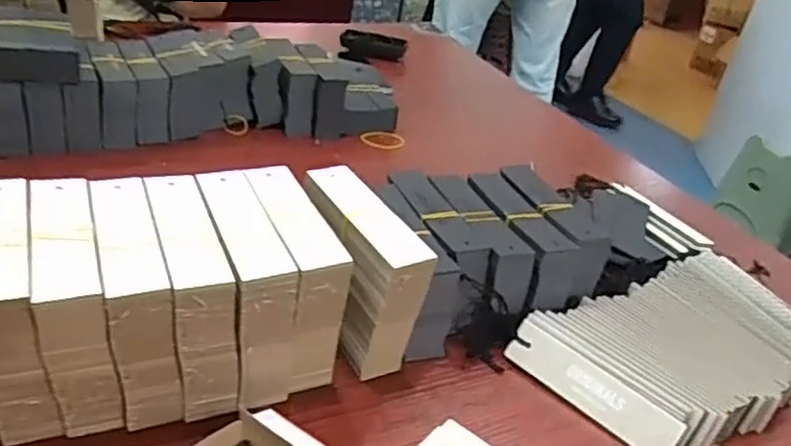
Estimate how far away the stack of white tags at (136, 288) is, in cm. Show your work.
Edge pixels: (122, 179), (155, 426)
Real size ~ 15.5 cm
Apparent size = sqrt((155 - 122)**2 + (426 - 179)**2) = 249 px
Focal length ~ 660 px
Depth = focal length * real size / apparent size = 660 * 15.5 / 249 = 41.1 cm
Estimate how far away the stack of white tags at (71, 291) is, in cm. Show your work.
Edge pixels: (47, 179), (89, 434)
Real size ~ 15.8 cm
Apparent size = sqrt((89 - 47)**2 + (434 - 179)**2) = 258 px
Depth = focal length * real size / apparent size = 660 * 15.8 / 258 = 40.4 cm
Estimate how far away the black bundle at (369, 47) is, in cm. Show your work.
Edge pixels: (339, 41), (406, 51)
Real size ~ 11.2 cm
Apparent size = sqrt((406 - 339)**2 + (51 - 41)**2) = 68 px
Depth = focal length * real size / apparent size = 660 * 11.2 / 68 = 108.7 cm
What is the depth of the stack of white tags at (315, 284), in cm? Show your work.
Edge pixels: (282, 165), (328, 383)
Real size ~ 15.5 cm
Apparent size = sqrt((328 - 282)**2 + (383 - 165)**2) = 223 px
Depth = focal length * real size / apparent size = 660 * 15.5 / 223 = 45.9 cm
